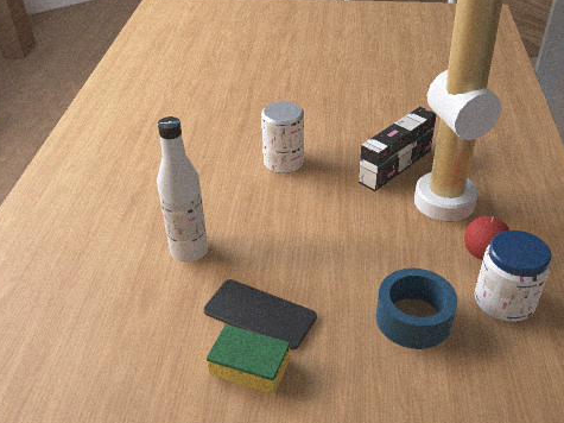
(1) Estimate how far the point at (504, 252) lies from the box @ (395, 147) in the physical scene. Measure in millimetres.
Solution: Roughly 316mm.
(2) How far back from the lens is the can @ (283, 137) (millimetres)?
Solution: The camera is 1090mm from the can @ (283, 137).
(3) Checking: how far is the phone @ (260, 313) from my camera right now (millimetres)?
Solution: Roughly 881mm from the viewpoint.
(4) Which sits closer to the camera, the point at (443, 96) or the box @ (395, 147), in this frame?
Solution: The closer one is the point at (443, 96).
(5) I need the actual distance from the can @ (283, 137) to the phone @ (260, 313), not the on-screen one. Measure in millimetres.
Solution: Roughly 342mm in a straight line.
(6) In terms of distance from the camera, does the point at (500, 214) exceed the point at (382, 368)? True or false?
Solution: True.
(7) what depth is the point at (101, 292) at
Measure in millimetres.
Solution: Maybe 929mm.
